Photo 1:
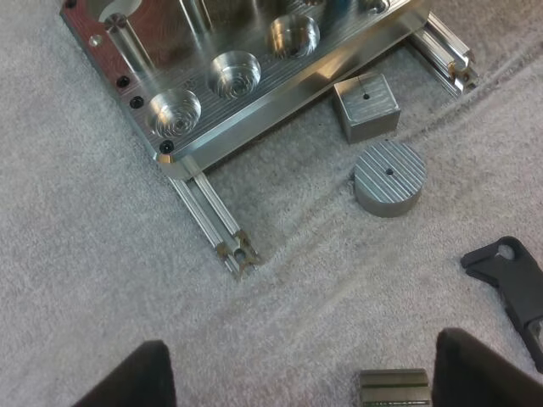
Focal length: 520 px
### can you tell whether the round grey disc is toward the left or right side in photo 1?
right

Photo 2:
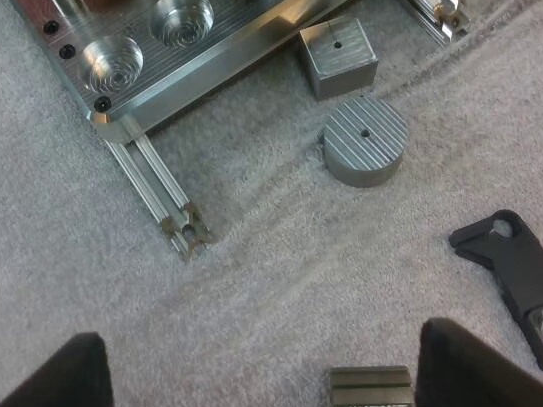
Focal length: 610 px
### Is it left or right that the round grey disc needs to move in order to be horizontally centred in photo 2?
left

